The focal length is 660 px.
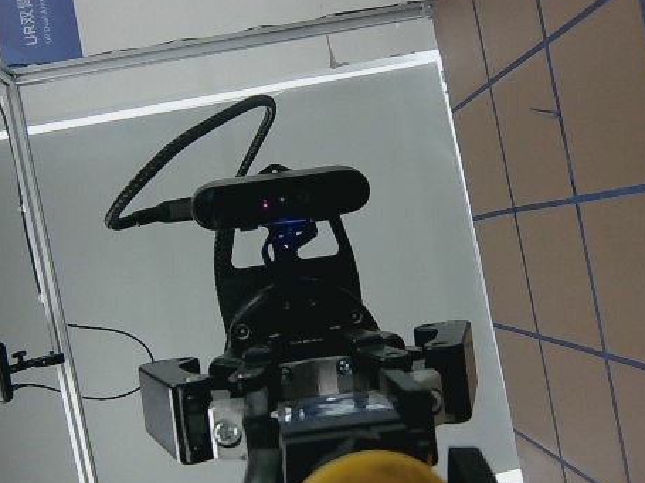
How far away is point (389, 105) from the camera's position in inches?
101.85

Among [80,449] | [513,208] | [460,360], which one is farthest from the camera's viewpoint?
[80,449]

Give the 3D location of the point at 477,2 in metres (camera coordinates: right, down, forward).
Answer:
(0.282, -0.438, 1.215)

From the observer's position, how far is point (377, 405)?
205mm

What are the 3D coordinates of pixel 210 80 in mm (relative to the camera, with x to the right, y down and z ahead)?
(-427, -616, 2522)

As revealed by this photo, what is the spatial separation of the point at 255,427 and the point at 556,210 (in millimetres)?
936

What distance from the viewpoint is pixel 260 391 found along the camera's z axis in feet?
0.845

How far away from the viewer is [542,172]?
1.080m

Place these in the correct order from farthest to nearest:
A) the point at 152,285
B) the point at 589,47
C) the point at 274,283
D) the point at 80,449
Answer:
1. the point at 152,285
2. the point at 80,449
3. the point at 589,47
4. the point at 274,283

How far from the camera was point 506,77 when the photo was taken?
114.9 cm

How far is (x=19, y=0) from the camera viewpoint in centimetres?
249.2

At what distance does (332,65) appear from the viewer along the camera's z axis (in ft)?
8.373

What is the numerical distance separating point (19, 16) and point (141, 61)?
1407 millimetres

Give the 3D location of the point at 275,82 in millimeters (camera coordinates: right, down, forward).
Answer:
(-179, -609, 2538)

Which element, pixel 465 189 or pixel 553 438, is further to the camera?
pixel 465 189

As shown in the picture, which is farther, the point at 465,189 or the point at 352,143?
the point at 352,143

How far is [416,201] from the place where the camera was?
2.597 meters

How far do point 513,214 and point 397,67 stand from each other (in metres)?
1.492

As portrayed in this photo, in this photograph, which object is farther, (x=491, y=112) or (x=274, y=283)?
(x=491, y=112)

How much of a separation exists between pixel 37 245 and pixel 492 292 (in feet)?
3.132

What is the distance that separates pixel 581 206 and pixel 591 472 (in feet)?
1.538

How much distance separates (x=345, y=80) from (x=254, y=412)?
2.440m

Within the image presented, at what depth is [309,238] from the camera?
341 mm
